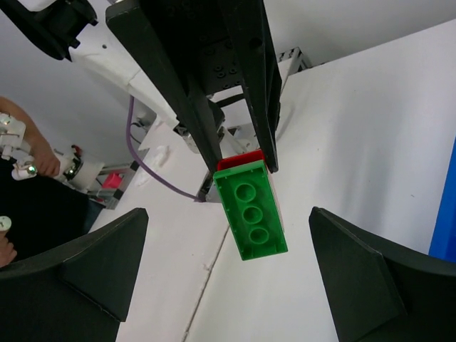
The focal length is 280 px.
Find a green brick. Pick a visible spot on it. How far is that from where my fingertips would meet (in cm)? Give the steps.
Where the fingertips would meet: pixel (227, 215), depth ≈ 14.9 cm
Green brick: pixel (244, 189), depth ≈ 17.3 cm
Ahead = object depth − fingertip depth = 17.3 − 14.9 = 2.4 cm
Right of the fingertips ≈ 1.0 cm
Down from the fingertips ≈ -1.3 cm
Straight-line distance = √(ahead² + right² + down²) = √(2.4² + 1.0² + (-1.3)²) = 2.9 cm
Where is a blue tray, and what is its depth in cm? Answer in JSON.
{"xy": [442, 249], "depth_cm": 21.6}
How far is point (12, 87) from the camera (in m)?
1.445
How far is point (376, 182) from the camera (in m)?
0.375
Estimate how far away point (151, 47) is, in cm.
15.7
